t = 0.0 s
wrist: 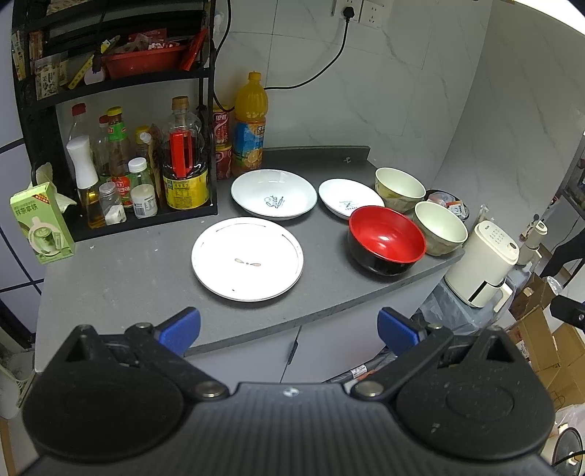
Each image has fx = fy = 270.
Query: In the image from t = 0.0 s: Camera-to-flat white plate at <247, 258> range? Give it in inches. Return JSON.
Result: {"answer_in": 19.4}
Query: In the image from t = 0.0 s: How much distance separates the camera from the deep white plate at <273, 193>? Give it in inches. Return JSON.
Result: {"answer_in": 26.0}
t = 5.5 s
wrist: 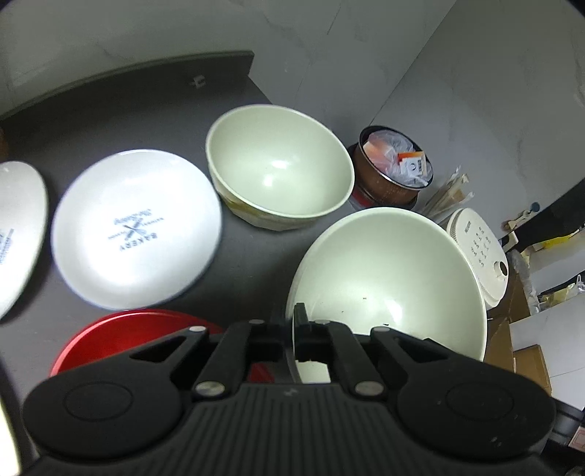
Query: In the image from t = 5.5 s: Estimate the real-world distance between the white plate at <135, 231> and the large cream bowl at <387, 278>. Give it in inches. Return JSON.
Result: {"answer_in": 9.2}
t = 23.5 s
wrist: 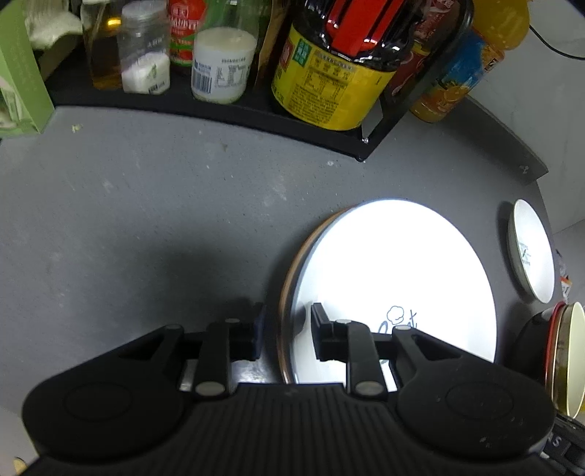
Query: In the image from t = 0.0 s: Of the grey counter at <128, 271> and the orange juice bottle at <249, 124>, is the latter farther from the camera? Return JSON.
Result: {"answer": true}
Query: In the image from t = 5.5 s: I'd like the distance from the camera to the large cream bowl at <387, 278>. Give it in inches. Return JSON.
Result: {"answer_in": 8.2}
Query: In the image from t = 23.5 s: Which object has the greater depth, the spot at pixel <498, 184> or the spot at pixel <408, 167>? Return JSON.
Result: {"answer": "spot at pixel <498, 184>"}
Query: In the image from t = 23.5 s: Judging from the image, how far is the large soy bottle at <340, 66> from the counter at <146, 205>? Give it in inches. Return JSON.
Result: {"answer_in": 6.9}
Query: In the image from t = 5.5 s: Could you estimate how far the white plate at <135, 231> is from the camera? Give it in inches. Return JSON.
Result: {"answer_in": 9.3}
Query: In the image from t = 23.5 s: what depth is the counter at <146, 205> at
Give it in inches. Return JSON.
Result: {"answer_in": 7.2}
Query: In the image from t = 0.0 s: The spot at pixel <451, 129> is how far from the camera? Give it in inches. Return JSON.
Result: {"answer_in": 40.1}
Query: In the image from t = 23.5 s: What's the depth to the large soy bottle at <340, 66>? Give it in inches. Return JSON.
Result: {"answer_in": 6.4}
